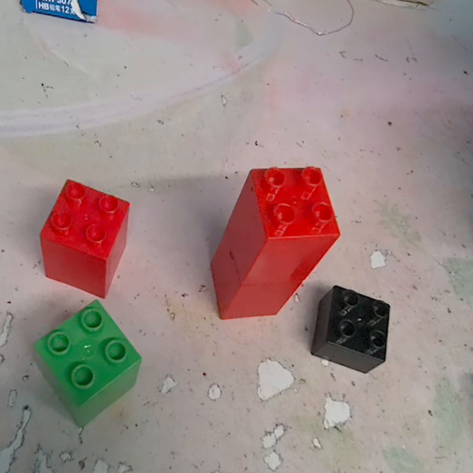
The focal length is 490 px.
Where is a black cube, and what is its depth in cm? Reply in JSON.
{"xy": [351, 321], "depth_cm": 24.4}
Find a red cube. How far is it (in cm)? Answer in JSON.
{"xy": [84, 227], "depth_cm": 22.3}
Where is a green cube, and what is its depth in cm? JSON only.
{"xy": [84, 354], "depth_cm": 20.0}
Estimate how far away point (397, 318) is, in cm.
27.7
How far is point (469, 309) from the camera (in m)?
0.288
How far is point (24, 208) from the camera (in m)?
0.265
